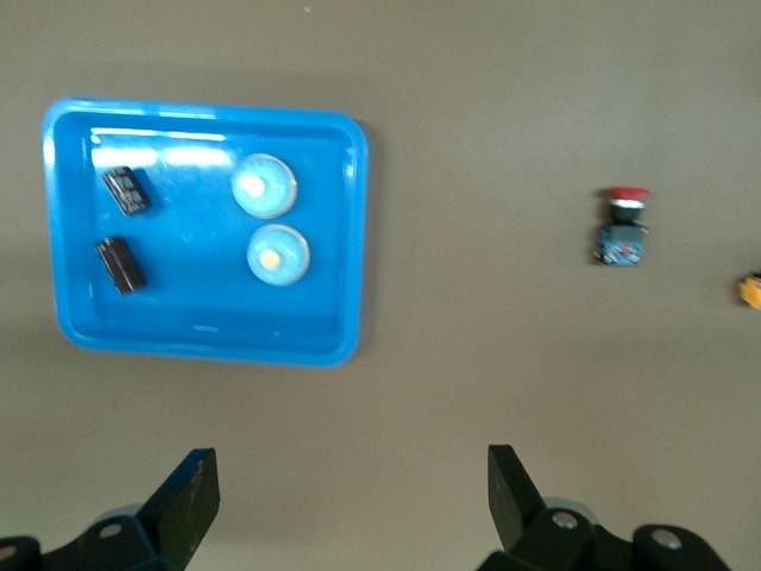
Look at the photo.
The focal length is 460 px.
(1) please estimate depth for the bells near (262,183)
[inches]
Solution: approx. 17.7 inches
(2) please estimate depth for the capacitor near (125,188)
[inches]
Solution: approx. 18.5 inches
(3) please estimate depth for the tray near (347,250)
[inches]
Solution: approx. 18.7 inches
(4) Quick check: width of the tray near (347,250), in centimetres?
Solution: approx. 32.9 centimetres
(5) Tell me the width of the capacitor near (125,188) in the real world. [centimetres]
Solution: approx. 2.9 centimetres
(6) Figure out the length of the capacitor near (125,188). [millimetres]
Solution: approx. 48 millimetres
